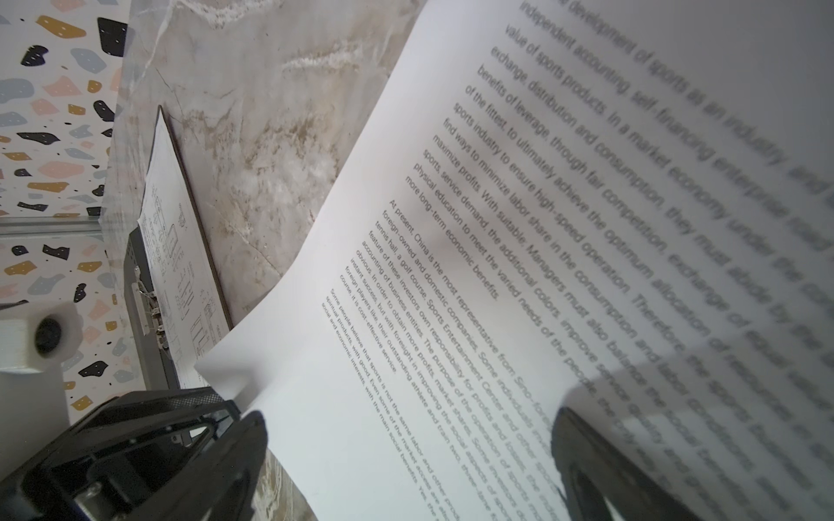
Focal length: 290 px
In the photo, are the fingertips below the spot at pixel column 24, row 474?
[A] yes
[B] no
[B]
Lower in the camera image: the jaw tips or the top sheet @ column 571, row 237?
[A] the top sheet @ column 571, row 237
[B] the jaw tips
[B]
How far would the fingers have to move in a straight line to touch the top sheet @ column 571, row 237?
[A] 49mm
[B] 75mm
[B]
